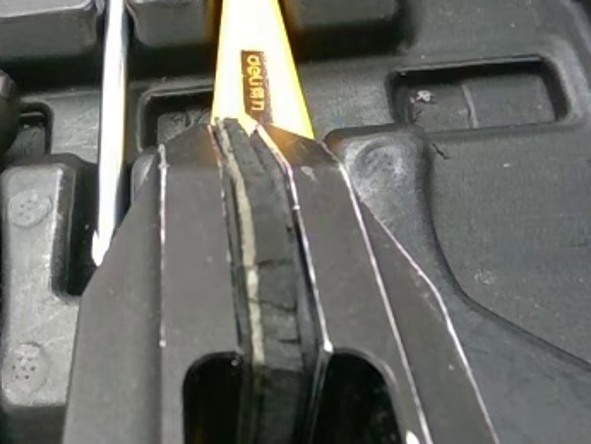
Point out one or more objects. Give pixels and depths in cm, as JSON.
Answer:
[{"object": "yellow screwdriver", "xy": [254, 33], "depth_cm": 11.2}]

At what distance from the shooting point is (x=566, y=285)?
0.348ft

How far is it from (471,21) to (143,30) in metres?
0.061

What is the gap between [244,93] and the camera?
0.340ft

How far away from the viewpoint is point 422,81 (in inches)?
4.93

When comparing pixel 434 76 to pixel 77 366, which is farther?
pixel 434 76

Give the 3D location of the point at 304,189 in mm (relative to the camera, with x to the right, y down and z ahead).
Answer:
(1, -3, 72)

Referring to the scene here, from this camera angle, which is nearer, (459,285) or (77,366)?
(77,366)

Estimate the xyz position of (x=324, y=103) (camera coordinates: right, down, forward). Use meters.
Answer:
(0.005, -0.021, 0.120)

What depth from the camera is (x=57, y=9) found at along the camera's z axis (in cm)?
11.6

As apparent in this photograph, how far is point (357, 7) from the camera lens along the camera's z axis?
0.120m

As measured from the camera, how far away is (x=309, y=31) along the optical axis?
0.398 ft

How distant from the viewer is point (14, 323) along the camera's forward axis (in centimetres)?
9.1

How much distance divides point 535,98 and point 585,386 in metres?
0.054

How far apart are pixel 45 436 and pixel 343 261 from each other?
0.162 feet

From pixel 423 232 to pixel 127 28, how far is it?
0.215 ft

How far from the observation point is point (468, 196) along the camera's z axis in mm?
113

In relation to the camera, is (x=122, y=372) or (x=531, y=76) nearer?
(x=122, y=372)
